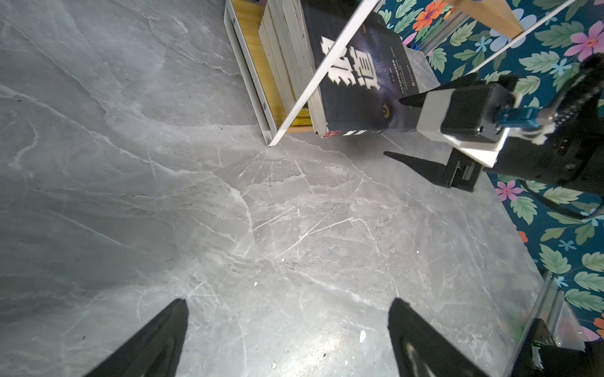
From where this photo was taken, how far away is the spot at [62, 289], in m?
0.160 m
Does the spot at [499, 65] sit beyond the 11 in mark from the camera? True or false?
true
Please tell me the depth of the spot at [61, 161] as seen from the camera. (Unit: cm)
18.4 cm
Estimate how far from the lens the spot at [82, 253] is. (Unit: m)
0.171 m
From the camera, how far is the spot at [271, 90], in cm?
27.3 cm
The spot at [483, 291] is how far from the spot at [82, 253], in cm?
61.0 cm
